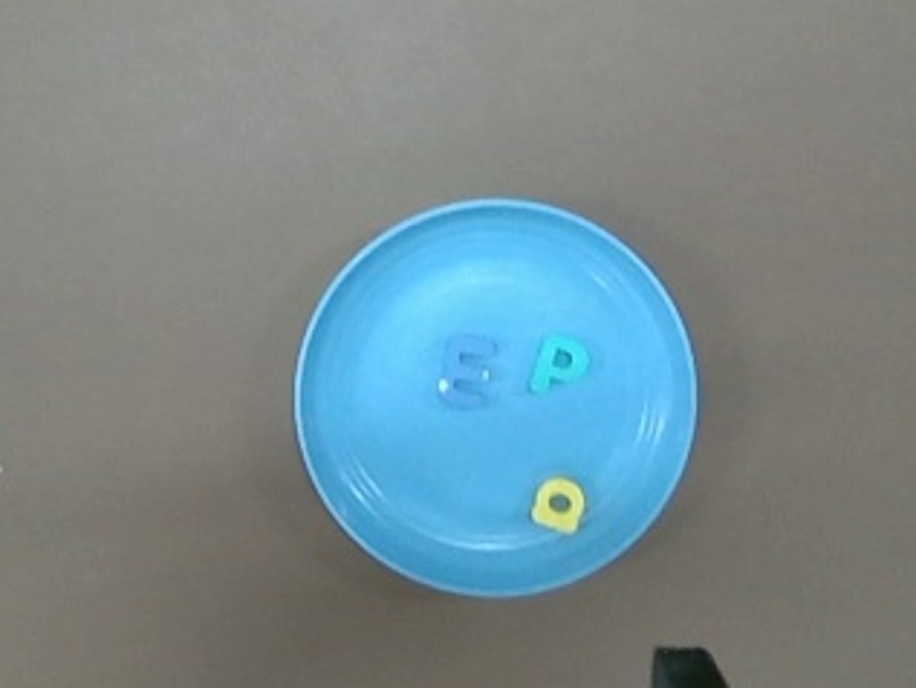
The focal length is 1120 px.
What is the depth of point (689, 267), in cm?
57.1
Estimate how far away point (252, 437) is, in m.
0.574
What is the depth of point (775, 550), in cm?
57.8
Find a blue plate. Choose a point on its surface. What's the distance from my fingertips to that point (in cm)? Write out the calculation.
Where the fingertips would meet: at (325, 673), depth ≈ 16.4 cm
Blue plate: at (498, 359), depth ≈ 56.5 cm
Ahead = object depth - fingertip depth = 56.5 - 16.4 = 40.1 cm
Right of the fingertips ≈ 6.2 cm
Down from the fingertips ≈ -0.7 cm
Straight-line distance = sqrt(ahead^2 + right^2 + down^2) = sqrt(40.1^2 + 6.2^2 + (-0.7)^2) = 40.6 cm
